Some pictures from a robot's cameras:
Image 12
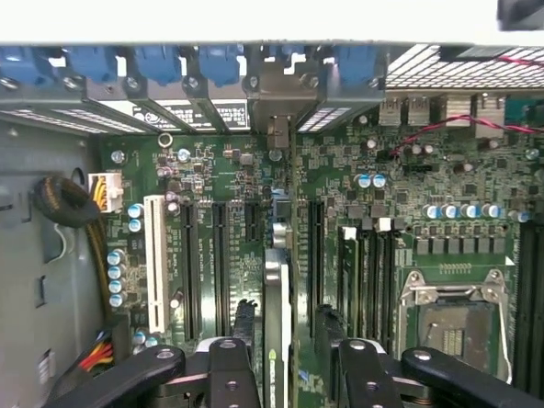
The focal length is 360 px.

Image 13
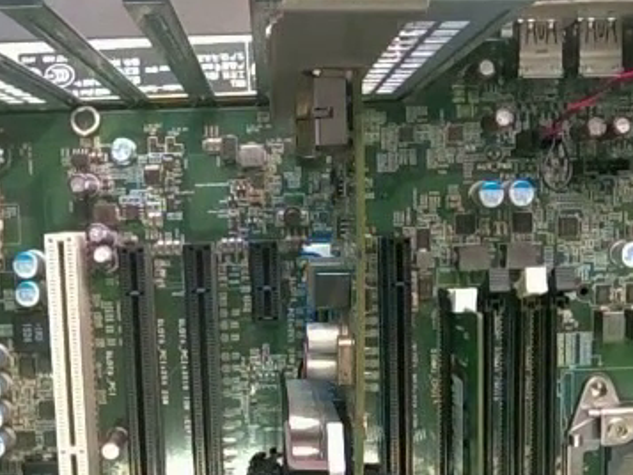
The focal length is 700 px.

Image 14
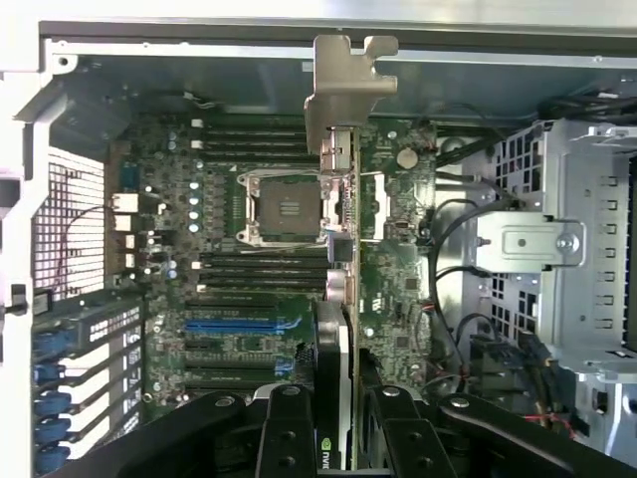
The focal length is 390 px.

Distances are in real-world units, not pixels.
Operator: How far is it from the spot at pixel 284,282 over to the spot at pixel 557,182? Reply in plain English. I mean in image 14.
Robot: In the real scene, the spot at pixel 284,282 and the spot at pixel 557,182 are separated by 25.2 cm, point to point.
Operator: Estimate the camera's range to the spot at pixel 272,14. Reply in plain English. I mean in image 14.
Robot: In camera coordinates, the spot at pixel 272,14 has a depth of 23.8 cm.
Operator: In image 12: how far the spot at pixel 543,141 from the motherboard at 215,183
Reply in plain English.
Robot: The actual distance between the spot at pixel 543,141 and the motherboard at 215,183 is close to 21.9 cm.
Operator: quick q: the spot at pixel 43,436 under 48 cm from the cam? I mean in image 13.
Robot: Yes
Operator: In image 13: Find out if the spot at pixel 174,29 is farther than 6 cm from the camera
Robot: Yes
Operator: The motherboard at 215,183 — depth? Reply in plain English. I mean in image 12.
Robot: The camera is separated from the motherboard at 215,183 by 23.2 cm.
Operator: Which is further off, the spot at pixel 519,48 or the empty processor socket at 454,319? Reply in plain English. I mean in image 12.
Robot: Comparing the spot at pixel 519,48 with the empty processor socket at 454,319, the object at greater depth is the empty processor socket at 454,319.
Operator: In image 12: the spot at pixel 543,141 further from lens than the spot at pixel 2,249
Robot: Yes
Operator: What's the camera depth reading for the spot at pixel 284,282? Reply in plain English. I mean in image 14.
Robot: The camera sees the spot at pixel 284,282 at a depth of 38.6 cm.
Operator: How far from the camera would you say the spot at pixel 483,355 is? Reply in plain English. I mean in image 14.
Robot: Seen from the camera, the spot at pixel 483,355 lies at a depth of 32.0 cm.
